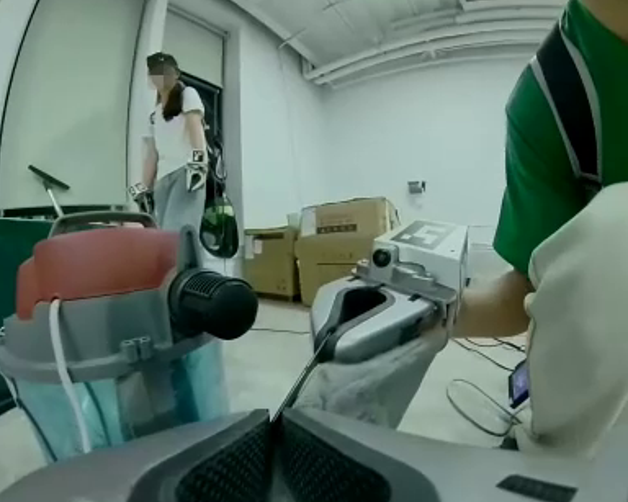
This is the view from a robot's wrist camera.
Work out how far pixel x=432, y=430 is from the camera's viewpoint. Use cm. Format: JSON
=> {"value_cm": 47.8}
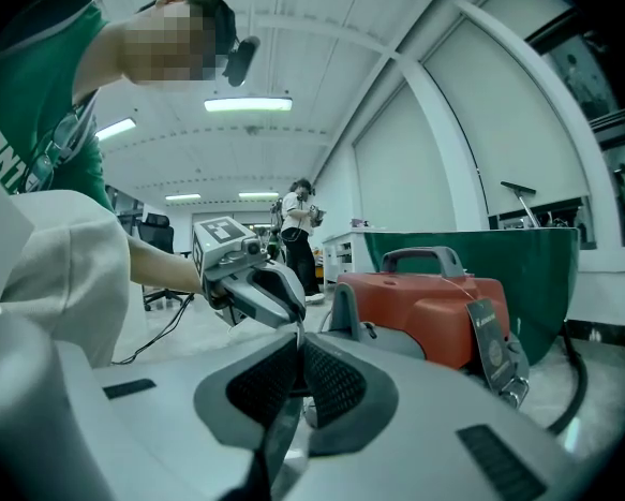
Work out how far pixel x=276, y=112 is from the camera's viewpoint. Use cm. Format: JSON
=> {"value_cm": 216.6}
